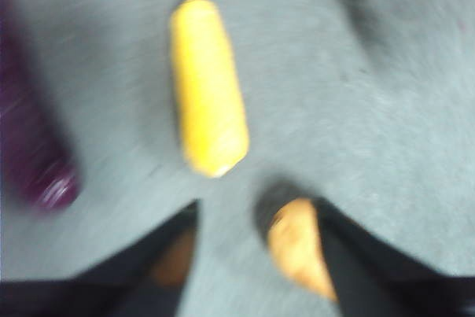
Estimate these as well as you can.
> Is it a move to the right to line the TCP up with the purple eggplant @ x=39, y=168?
No.
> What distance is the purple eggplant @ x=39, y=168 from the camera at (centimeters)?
Roughly 21.3 cm from the viewpoint.
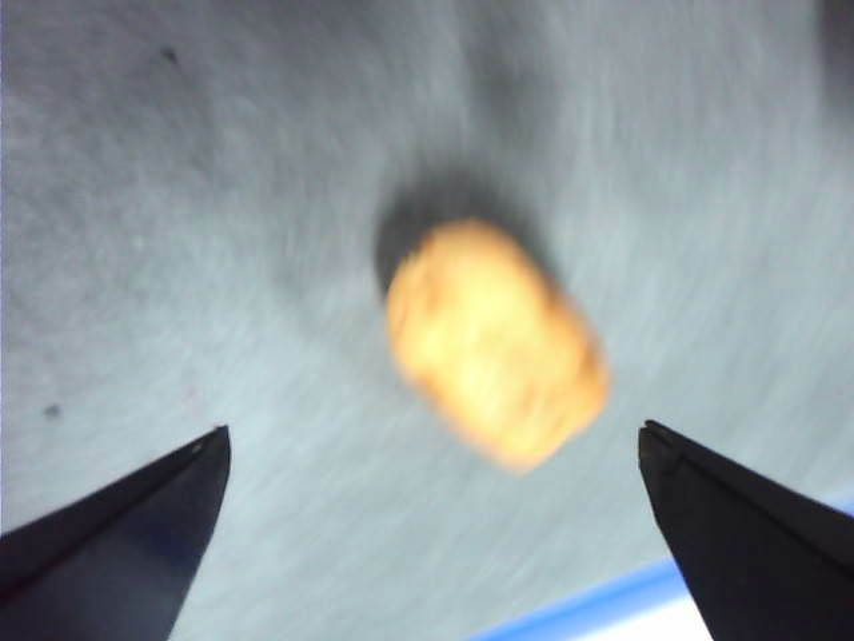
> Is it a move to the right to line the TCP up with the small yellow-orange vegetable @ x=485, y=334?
Yes.
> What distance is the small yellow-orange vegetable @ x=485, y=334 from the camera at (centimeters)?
Roughly 18.7 cm from the viewpoint.
